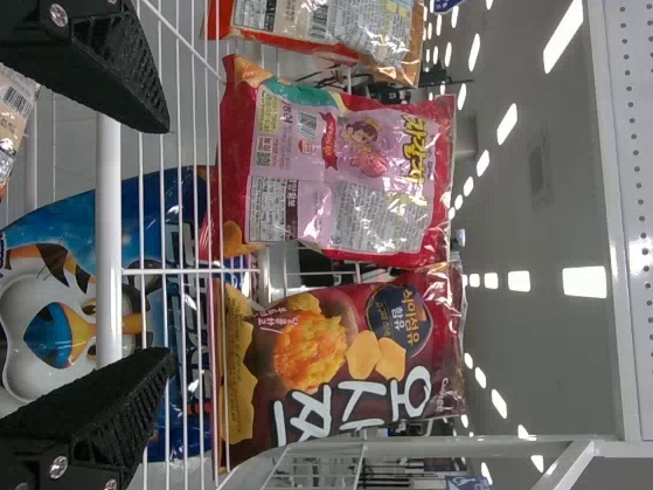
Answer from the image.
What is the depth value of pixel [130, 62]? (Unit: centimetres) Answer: 13.0 centimetres from the camera.
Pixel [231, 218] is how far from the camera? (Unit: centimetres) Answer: Around 38.6 centimetres.
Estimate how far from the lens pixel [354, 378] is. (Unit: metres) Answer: That's 0.394 metres.
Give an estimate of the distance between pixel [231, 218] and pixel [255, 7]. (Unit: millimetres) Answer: Roughly 187 millimetres in a straight line.
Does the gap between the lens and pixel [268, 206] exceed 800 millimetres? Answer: No.
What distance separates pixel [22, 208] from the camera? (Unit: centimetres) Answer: 53.2 centimetres from the camera.
